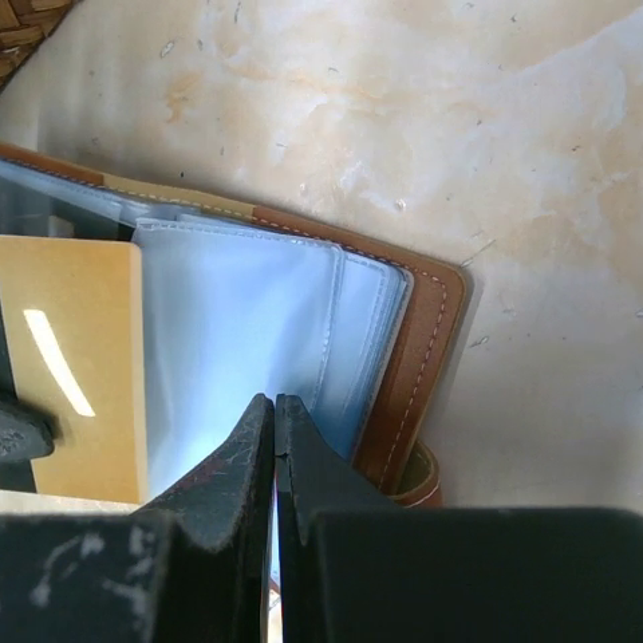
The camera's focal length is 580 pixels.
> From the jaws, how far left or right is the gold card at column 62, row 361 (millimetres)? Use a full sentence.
The lateral shift required before the jaws line up with the gold card at column 62, row 361 is 57mm left.
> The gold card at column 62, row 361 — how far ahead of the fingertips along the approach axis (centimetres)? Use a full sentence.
The axial distance from the jaws to the gold card at column 62, row 361 is 1.1cm.
